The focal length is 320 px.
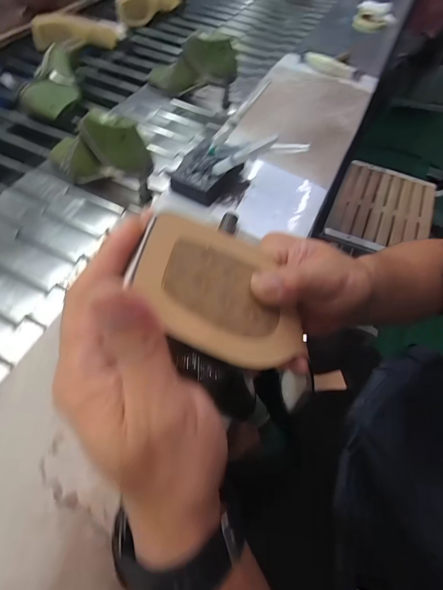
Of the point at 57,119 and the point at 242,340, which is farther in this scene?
the point at 57,119

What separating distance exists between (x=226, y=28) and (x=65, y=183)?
2.985 feet

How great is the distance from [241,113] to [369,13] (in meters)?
0.96

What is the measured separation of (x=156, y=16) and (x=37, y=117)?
0.69 meters

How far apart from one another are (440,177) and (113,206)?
1.78m

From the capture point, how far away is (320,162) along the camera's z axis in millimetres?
625

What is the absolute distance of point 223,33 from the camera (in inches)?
41.45

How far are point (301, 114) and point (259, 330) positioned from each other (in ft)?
2.21

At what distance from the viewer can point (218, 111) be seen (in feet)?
2.69

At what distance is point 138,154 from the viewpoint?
1.723 feet

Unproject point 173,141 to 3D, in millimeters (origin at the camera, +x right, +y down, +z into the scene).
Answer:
(-110, -352, 726)

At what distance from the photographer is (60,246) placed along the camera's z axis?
0.54m

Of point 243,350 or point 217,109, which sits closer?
point 243,350

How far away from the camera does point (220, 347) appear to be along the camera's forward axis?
16.4 centimetres

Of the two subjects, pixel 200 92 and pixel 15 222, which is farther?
pixel 200 92

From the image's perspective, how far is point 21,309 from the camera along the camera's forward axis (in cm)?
47.6

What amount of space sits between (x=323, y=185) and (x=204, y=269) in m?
0.49

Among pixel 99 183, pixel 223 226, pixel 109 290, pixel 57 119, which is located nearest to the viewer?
pixel 109 290

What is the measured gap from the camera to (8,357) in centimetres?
43.4

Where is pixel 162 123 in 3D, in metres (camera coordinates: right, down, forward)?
(-0.140, -0.406, 0.750)

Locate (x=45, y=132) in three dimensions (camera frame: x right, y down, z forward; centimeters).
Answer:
(-39.5, -36.5, 71.6)

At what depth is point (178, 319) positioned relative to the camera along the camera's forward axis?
15.3 cm

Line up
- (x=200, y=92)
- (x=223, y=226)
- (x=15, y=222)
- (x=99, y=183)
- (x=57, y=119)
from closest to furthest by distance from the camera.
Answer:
(x=223, y=226) < (x=15, y=222) < (x=99, y=183) < (x=57, y=119) < (x=200, y=92)
